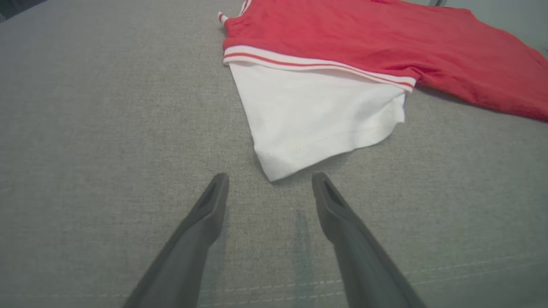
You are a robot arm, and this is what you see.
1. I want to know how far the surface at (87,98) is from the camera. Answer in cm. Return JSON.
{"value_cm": 14.7}
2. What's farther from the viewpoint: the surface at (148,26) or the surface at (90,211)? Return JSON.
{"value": "surface at (148,26)"}
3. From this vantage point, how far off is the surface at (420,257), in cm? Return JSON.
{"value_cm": 12.3}
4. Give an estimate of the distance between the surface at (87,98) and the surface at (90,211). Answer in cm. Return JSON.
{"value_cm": 8.8}
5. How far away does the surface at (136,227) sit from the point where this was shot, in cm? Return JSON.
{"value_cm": 11.1}
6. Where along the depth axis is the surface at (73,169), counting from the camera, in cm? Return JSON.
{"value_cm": 12.1}
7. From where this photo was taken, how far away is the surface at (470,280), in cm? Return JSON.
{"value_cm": 12.0}
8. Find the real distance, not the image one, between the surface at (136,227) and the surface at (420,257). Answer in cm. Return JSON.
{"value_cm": 16.3}
